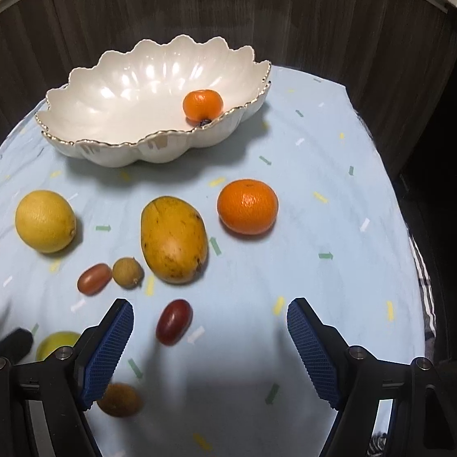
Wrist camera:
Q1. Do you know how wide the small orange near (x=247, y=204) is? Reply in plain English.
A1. The small orange near (x=247, y=204) is roughly 4.6 centimetres across.

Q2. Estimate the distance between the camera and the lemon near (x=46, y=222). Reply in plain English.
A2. The lemon near (x=46, y=222) is at a depth of 17.1 centimetres.

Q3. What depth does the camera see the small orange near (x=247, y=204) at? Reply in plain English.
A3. From the lens, the small orange near (x=247, y=204) is about 17.8 centimetres away.

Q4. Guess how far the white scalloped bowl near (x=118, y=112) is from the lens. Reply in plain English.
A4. The depth of the white scalloped bowl near (x=118, y=112) is 30.7 centimetres.

